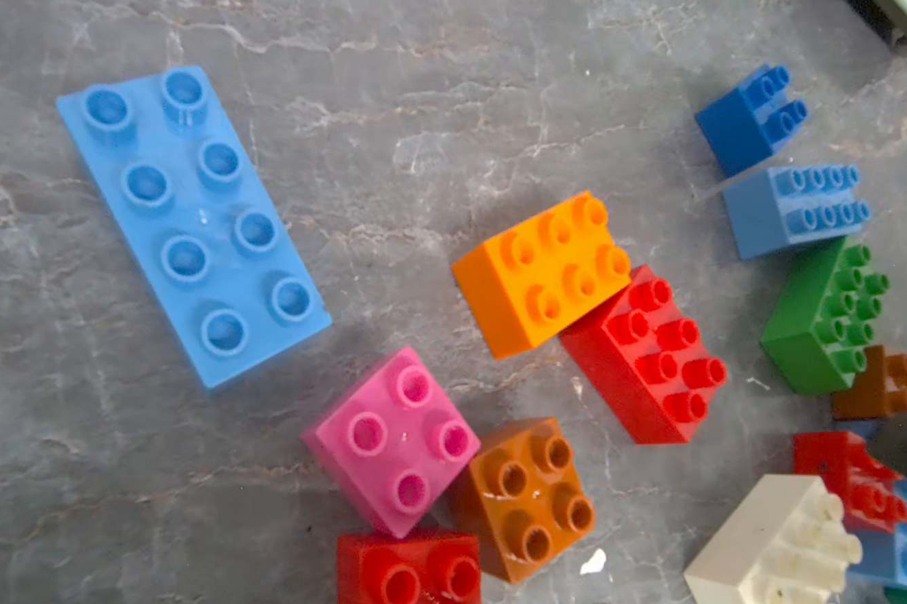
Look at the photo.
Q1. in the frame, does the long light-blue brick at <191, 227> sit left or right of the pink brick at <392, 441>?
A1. left

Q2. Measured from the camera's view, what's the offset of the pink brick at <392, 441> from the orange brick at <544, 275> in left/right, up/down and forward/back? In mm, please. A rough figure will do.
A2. 45 millimeters to the left / 42 millimeters down / 24 millimeters back

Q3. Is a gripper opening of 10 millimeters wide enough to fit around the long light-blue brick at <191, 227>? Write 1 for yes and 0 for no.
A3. 0

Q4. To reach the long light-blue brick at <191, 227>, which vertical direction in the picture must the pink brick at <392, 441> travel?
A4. up

